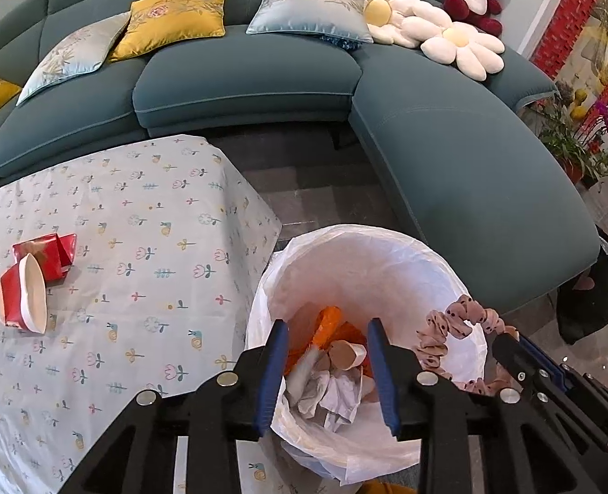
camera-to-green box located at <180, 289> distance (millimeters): No green box in view.
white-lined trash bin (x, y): <357, 253>
